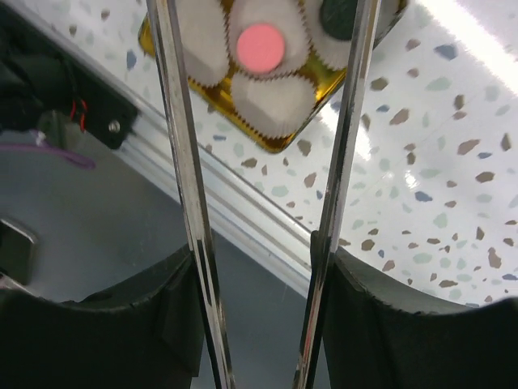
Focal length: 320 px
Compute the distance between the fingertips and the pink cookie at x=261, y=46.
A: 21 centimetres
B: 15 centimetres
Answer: A
